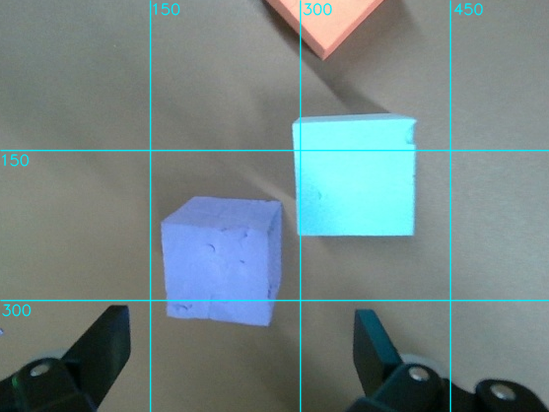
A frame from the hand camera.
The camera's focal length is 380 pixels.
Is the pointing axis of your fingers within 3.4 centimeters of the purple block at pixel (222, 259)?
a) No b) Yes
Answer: b)
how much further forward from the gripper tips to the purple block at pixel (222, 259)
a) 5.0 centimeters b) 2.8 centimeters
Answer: a)
